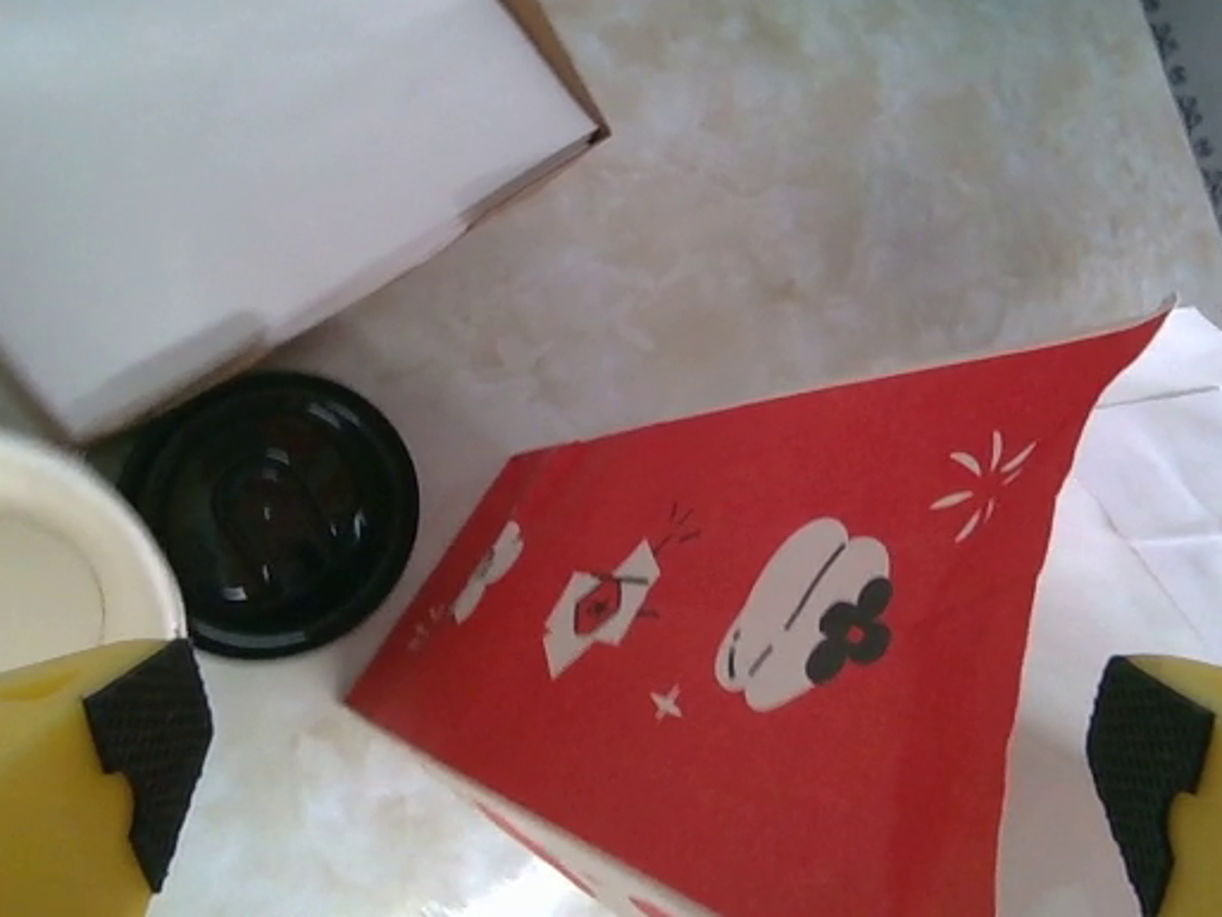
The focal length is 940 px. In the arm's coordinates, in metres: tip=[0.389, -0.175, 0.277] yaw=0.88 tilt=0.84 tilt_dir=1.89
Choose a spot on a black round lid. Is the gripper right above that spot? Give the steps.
Black round lid: at (272, 489)
Where the gripper would land: (267, 608)
Offset right in the image ≈ -0.001 m
Offset up in the image ≈ 0.038 m
Image right, in the arm's axes = (cos(yaw), sin(yaw)) = (cos(0.88), sin(0.88)) = (0.637, 0.771)
Image up, in the arm's axes = (-sin(yaw), cos(yaw)) = (-0.771, 0.637)
Move = offset right * image right + offset up * image up = -0.001 * (0.637, 0.771) + 0.038 * (-0.771, 0.637) = (-0.030, 0.023) m
New position = tip + move = (0.389, -0.175) + (-0.030, 0.023) = (0.359, -0.152) m
Length of the move = sqrt((-0.030)^2 + 0.023^2) = 0.038 m
Lined up (within 0.02 m)? 0.038 >= 0.02, so no
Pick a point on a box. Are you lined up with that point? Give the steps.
Box: at (708, 653)
Where the gripper would land: (267, 608)
Offset right in the image ≈ 0.060 m
Offset up in the image ≈ -0.004 m
Image right, in the arm's axes = (cos(yaw), sin(yaw)) = (cos(0.88), sin(0.88)) = (0.637, 0.771)
Image up, in the arm's axes = (-sin(yaw), cos(yaw)) = (-0.771, 0.637)
Move = offset right * image right + offset up * image up = 0.060 * (0.637, 0.771) + (-0.004) * (-0.771, 0.637) = (0.041, 0.044) m
New position = tip + move = (0.389, -0.175) + (0.041, 0.044) = (0.430, -0.131) m
Length of the move = sqrt(0.041^2 + 0.044^2) = 0.060 m
Lined up (within 0.02 m)? 0.060 >= 0.02, so no
